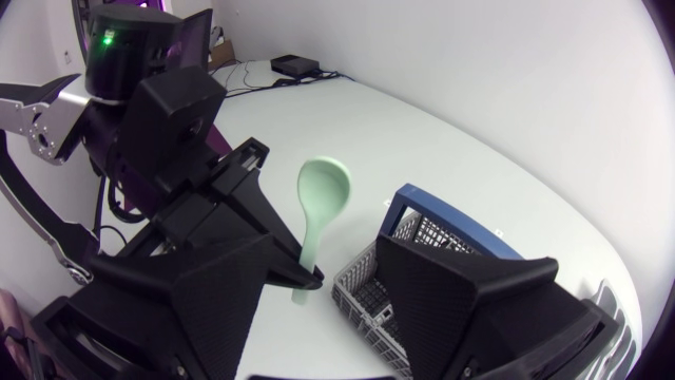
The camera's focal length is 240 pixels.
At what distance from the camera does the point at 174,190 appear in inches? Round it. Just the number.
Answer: 4
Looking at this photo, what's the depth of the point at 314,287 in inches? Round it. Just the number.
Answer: 5
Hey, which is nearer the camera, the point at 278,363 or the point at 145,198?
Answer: point at 145,198
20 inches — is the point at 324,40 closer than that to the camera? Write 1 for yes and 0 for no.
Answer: 0
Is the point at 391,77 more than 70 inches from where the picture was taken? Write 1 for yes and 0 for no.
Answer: 0
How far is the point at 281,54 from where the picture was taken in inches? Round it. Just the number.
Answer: 49
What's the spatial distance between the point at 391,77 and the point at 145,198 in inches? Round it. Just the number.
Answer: 31
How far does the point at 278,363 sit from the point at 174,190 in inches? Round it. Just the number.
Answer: 11
